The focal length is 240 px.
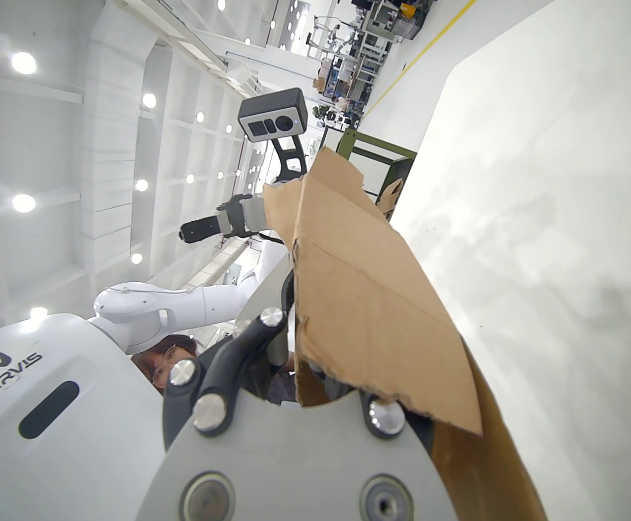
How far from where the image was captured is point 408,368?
67 millimetres

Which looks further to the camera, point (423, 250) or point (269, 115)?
point (423, 250)

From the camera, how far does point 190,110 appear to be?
4.613 metres

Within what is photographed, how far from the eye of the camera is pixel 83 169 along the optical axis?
3.322m

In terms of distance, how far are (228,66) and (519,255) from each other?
5.958 metres

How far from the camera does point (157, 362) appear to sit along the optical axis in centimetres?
76.7

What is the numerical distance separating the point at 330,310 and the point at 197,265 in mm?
6807

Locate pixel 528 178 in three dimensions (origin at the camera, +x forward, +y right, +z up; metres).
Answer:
(0.246, 0.252, 0.080)

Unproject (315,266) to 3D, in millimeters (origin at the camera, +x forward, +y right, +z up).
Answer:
(78, 3, -5)

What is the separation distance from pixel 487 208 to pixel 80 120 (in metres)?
4.790

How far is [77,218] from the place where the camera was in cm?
349.1

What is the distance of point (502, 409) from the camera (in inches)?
8.14

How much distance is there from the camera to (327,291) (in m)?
0.073

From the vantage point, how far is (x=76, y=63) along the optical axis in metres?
2.747

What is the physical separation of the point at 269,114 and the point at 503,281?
12.16 inches

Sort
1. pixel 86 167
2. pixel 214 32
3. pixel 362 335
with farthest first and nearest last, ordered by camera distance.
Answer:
pixel 214 32 > pixel 86 167 > pixel 362 335

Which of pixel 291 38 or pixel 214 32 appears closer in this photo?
pixel 214 32
